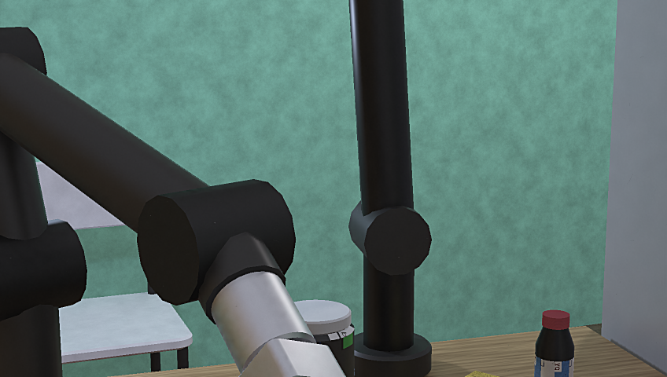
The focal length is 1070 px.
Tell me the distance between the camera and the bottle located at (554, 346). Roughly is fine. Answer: About 4 ft.
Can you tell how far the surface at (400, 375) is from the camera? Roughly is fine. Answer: About 4 ft.
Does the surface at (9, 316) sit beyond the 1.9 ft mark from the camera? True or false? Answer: True.
